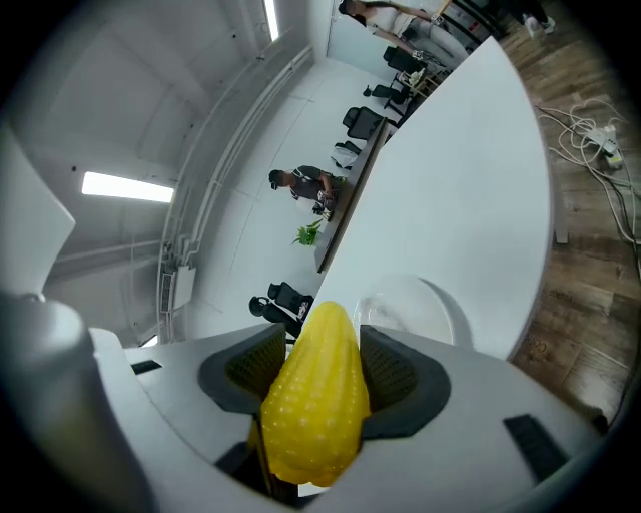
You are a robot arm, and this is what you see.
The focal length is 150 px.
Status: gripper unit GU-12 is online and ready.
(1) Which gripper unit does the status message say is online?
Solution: GU-12
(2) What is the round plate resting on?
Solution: The plate is resting on a white table.
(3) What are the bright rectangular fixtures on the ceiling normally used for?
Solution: Lighting the room
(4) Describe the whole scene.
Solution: A gripper with dark fingers holds a yellow toy-like corn cob near a white table with a plate on it. Behind the table is a white-walled room with people, dark chairs, a desk and a green plant. Bright ceiling lights are on, and cables lie on the wood-look floor.
(5) What's the 3D distance pixel (291, 282) to the pale plate near (426, 310) (feet)? Roughly is fine. Leave out the unit.
Solution: 11
